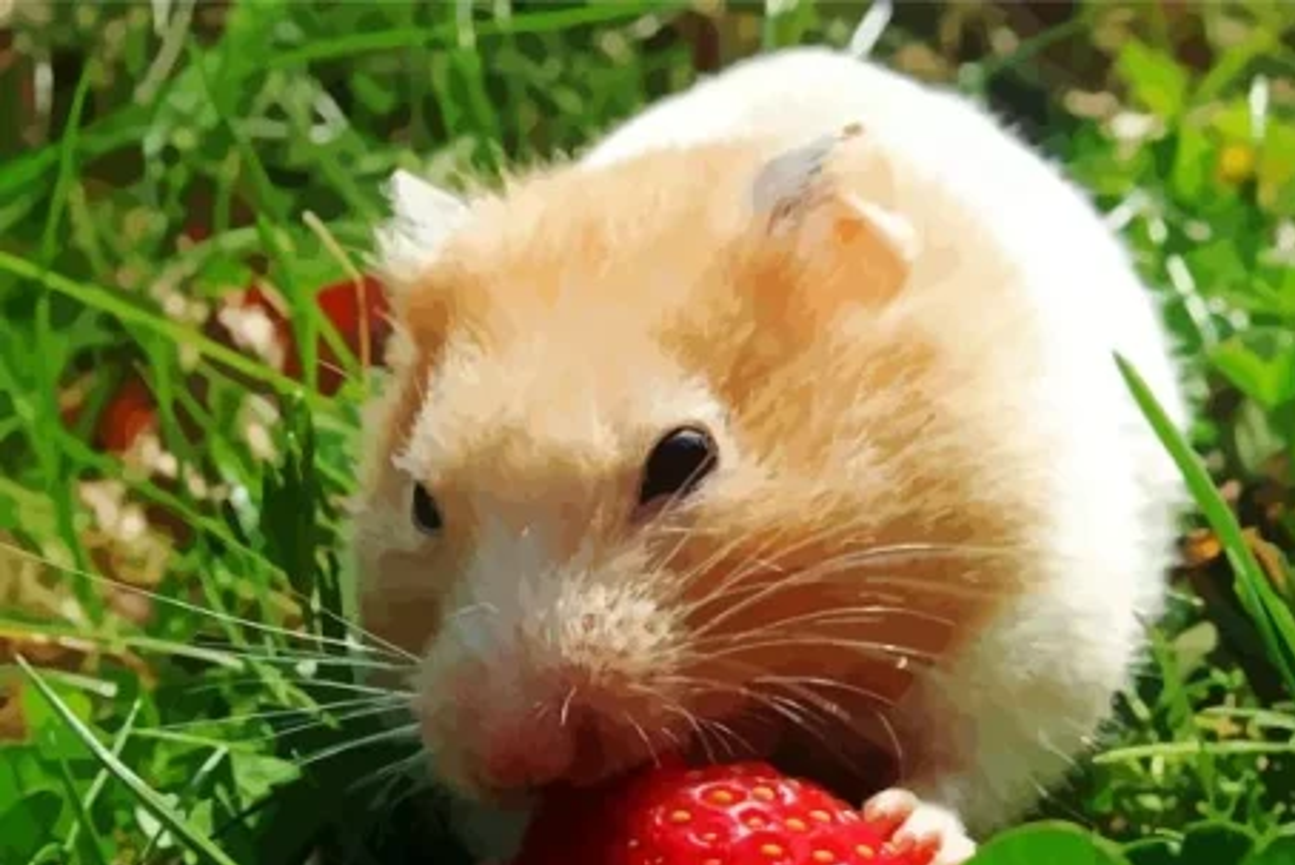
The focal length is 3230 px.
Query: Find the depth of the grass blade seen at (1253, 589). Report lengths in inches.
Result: 10.4
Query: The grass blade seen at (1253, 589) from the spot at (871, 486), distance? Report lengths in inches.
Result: 1.3
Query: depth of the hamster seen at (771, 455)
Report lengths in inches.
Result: 10.6
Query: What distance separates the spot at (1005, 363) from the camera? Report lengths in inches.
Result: 11.1
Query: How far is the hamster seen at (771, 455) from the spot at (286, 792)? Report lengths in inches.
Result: 2.3
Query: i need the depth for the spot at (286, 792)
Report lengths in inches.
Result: 11.5
